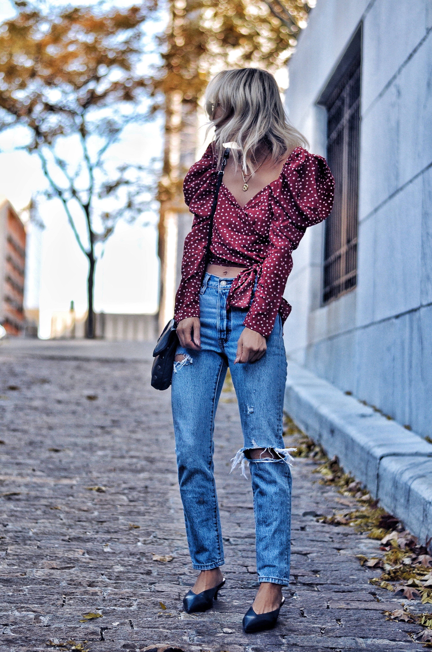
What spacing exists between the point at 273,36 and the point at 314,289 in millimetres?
8995

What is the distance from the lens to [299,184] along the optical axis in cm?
299

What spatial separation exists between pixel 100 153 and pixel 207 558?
817 inches

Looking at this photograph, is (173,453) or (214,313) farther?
(173,453)

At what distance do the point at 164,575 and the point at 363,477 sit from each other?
1876 mm

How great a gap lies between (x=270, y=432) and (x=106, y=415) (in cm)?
524

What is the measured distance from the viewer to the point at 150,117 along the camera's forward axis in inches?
880

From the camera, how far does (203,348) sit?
3.03m

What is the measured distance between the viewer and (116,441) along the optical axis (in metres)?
6.72

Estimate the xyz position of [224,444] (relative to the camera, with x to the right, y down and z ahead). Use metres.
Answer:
(0.08, 1.03, 6.66)

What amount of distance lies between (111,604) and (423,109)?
3792mm

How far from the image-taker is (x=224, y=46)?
17781 mm

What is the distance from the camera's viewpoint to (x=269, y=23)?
15938 mm

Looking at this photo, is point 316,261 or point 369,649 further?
point 316,261

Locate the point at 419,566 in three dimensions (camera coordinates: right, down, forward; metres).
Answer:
(0.96, 1.13, 3.59)

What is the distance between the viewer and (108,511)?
4.57 m

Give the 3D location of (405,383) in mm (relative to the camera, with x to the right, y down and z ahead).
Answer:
(1332, 404, 5383)

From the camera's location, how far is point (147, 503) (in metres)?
4.82

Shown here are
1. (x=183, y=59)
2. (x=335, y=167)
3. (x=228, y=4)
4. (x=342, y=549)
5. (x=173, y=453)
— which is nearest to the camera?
(x=342, y=549)

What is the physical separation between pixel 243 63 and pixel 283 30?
1.77 meters

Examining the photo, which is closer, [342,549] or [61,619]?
[61,619]

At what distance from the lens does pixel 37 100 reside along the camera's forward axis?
21.5m

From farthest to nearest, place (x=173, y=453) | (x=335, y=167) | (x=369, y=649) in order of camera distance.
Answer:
(x=335, y=167), (x=173, y=453), (x=369, y=649)
